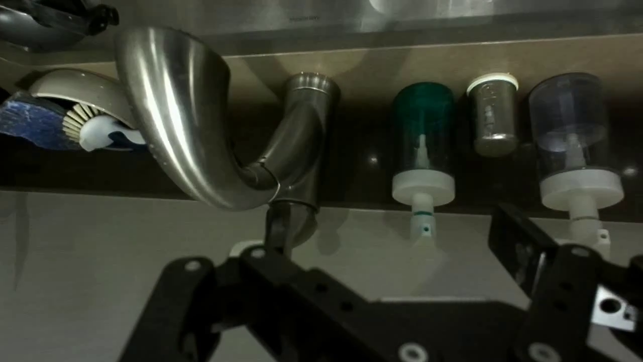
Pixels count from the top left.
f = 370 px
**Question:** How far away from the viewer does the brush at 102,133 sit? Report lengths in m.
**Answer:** 0.448 m.

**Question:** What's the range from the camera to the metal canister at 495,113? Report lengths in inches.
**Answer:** 13.5 in.

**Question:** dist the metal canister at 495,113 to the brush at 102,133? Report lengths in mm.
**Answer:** 441 mm.

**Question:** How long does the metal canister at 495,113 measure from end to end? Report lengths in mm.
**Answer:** 81 mm.

